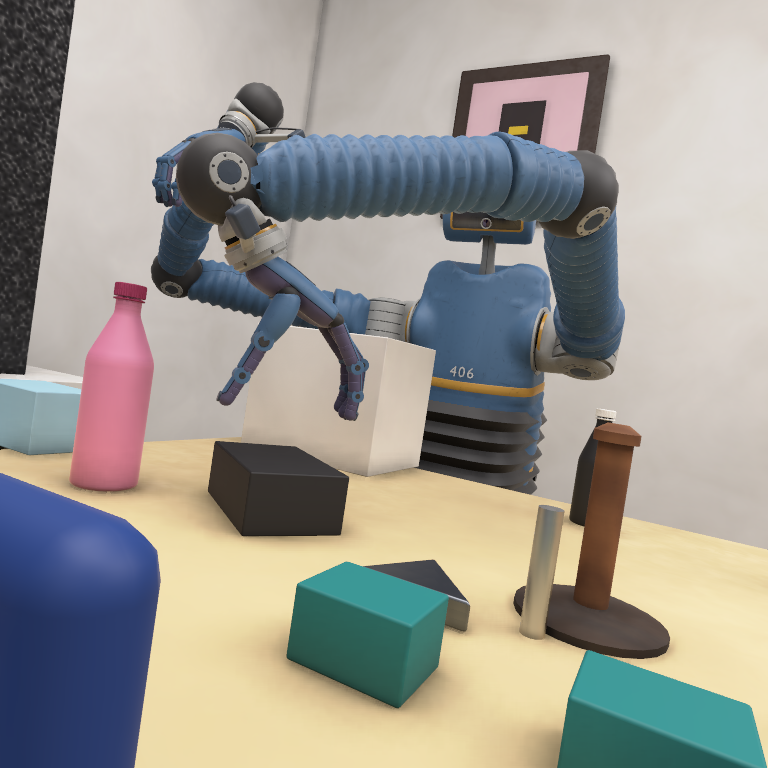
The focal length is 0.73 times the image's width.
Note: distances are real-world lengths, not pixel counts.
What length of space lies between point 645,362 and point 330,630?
181.2 cm

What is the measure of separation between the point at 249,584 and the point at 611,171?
2.206 feet

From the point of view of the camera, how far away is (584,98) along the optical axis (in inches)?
77.24

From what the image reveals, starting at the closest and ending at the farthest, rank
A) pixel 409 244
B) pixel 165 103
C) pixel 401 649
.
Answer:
pixel 401 649 < pixel 165 103 < pixel 409 244

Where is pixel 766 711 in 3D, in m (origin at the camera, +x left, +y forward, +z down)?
(-0.229, 0.341, 0.196)

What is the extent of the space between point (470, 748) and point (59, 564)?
0.233 metres

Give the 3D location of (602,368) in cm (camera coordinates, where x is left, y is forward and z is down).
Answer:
(-45.5, 118.6, -3.2)

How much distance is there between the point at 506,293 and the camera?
1.275m

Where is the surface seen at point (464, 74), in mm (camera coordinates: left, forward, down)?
(-307, 2174, -1182)

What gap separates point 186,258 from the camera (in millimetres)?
1245

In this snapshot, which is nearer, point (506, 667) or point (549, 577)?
point (506, 667)

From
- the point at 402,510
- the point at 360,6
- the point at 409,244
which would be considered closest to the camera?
the point at 402,510

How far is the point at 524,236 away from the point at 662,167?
0.961m

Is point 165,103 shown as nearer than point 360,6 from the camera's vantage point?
Yes

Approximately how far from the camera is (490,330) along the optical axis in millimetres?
1279

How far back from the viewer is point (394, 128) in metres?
2.342

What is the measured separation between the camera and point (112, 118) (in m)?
1.739

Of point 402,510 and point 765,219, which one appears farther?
point 765,219

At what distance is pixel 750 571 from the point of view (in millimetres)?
662

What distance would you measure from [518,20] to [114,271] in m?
1.715

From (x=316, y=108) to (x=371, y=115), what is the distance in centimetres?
29.5

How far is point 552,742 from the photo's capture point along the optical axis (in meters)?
0.279

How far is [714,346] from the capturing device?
1785 millimetres
